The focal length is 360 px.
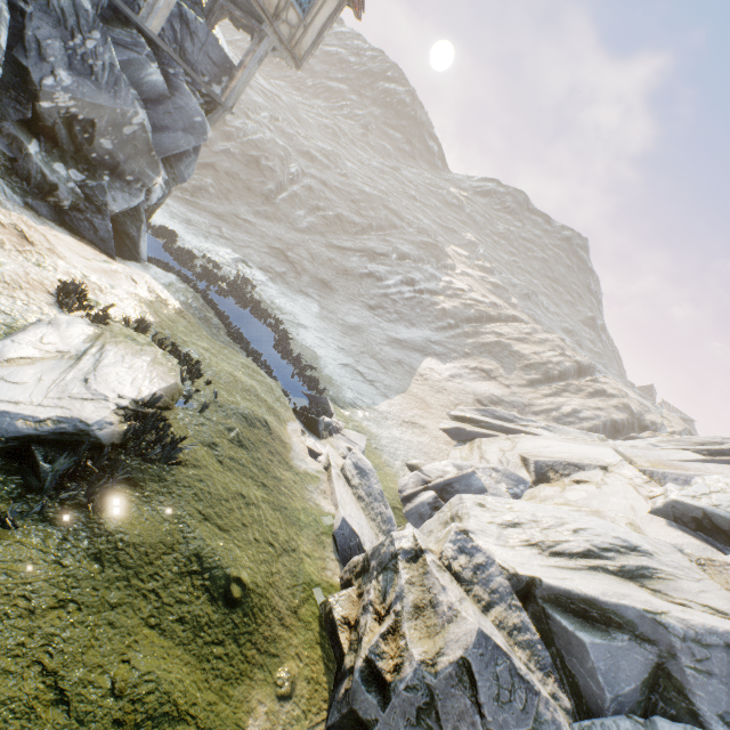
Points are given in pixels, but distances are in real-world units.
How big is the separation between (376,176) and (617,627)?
6974 centimetres

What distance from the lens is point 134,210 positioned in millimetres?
11695

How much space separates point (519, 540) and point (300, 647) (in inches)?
210

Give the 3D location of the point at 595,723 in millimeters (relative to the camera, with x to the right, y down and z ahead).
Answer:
(3438, 5340, 5434)

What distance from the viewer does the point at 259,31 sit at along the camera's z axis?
1356cm

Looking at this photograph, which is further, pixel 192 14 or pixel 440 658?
pixel 192 14

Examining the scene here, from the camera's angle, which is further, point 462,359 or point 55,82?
point 462,359

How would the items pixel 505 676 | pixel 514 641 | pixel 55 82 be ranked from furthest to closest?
pixel 55 82 > pixel 514 641 > pixel 505 676

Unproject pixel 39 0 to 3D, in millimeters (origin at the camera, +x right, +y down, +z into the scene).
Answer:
(-6057, -6778, 6789)

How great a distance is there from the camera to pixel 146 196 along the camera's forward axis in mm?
11898

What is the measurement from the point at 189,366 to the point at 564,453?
628 inches

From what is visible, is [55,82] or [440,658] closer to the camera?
[440,658]

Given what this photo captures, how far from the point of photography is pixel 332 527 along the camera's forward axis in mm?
8000

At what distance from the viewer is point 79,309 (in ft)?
21.6

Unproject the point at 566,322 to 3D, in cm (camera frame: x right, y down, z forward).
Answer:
(3502, -744, 6350)

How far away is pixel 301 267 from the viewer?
1119 inches

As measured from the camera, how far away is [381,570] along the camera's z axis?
6059 millimetres

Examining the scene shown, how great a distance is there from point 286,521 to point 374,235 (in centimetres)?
3962

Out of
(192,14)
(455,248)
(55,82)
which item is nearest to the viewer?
(55,82)

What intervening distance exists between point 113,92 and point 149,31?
4461mm

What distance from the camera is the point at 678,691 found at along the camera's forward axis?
585 cm

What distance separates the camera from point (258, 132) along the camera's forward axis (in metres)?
39.2

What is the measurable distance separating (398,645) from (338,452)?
7.40 m
